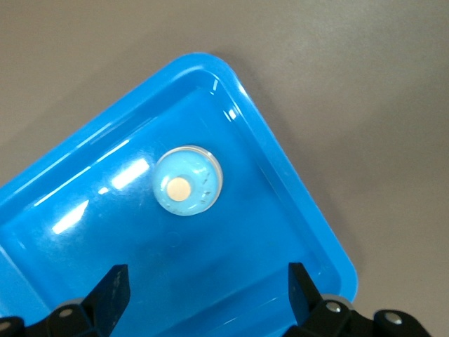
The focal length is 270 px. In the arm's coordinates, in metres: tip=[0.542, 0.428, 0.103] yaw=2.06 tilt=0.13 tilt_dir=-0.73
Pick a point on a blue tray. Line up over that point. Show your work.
Blue tray: at (208, 270)
Going straight down, the gripper lands at: (226, 213)
Offset right in the image ≈ -0.019 m
Offset up in the image ≈ -0.061 m
Image right, in the arm's axes = (cos(yaw), sin(yaw)) = (cos(2.06), sin(2.06)) = (-0.470, 0.883)
Image up, in the arm's axes = (-sin(yaw), cos(yaw)) = (-0.883, -0.470)
Move = offset right × image right + offset up × image up = -0.019 × (-0.470, 0.883) + (-0.061) × (-0.883, -0.470) = (0.063, 0.012) m
Target = tip + move = (0.542, 0.428) + (0.063, 0.012) = (0.605, 0.440) m
Length of the move = √(0.063² + 0.012²) = 0.064 m
Lined up to begin with (within 0.02 m)? 0.064 ≥ 0.02, so no
